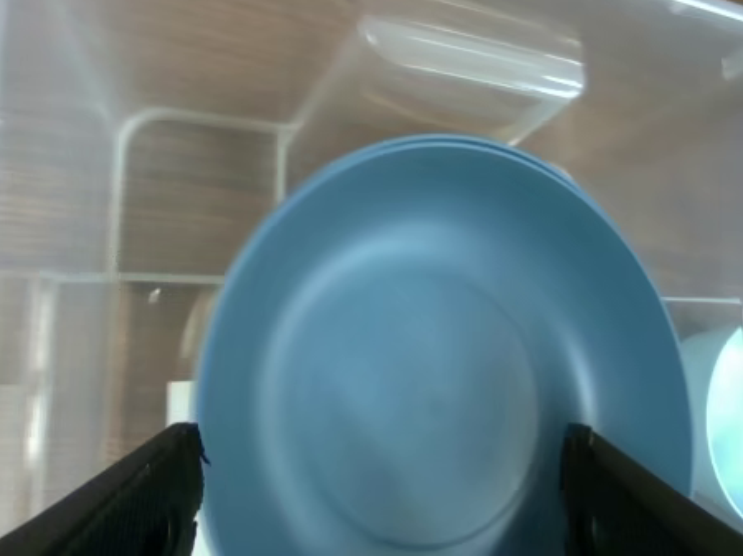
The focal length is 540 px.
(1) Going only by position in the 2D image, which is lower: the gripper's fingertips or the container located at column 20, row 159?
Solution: The gripper's fingertips
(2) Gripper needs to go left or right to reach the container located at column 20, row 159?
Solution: left
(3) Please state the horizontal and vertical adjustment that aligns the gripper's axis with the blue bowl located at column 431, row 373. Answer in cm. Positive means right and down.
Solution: [2.2, 8.2]
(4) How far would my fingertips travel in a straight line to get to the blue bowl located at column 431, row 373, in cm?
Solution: 15.2
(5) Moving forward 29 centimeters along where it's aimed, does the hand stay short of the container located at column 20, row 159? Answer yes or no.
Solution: No
